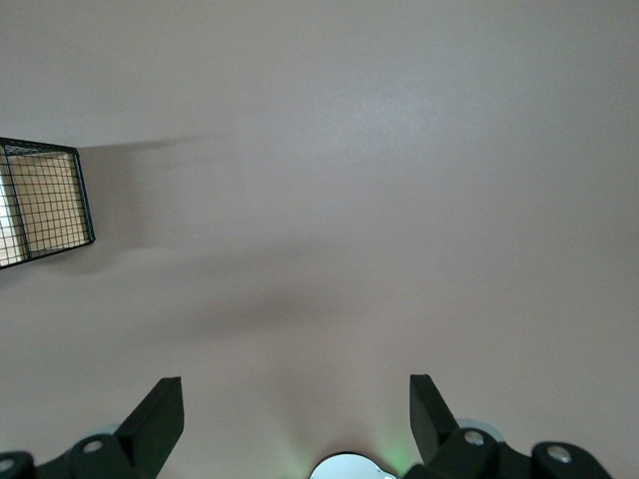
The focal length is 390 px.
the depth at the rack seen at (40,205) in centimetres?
57.5
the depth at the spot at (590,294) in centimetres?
65.4
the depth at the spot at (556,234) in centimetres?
63.7
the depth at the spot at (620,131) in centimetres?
60.8
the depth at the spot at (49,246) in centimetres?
60.3
